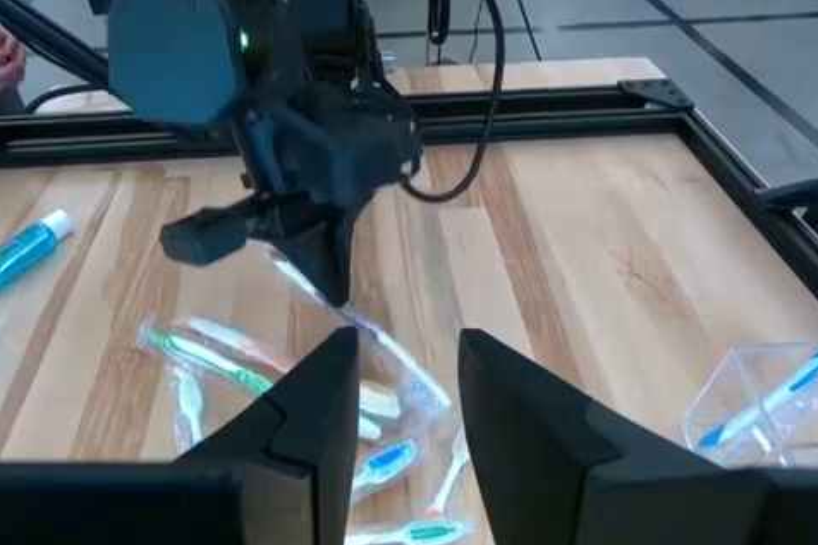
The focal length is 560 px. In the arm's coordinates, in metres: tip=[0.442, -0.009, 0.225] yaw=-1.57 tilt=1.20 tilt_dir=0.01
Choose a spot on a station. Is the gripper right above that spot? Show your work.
Station: at (793, 399)
Where the gripper would land: below the image
Gap right in the image: about 0.219 m
Gap up in the image: about 0.100 m
Image right, in the arm's axes = (cos(yaw), sin(yaw)) = (cos(-1.57), sin(-1.57)) = (0.001, -1.000)
Image up, in the arm's axes = (-sin(yaw), cos(yaw)) = (1.000, 0.001)
Move = gap right * image right + gap up * image up = 0.219 * (0.001, -1.000) + 0.100 * (1.000, 0.001) = (0.100, -0.219) m
Goal = tip + move = (0.442, -0.009) + (0.100, -0.219) = (0.542, -0.228) m
Length of the move = sqrt(0.100^2 + (-0.219)^2) = 0.241 m
Lined up (within 0.02 m)? 0.241 >= 0.02, so no
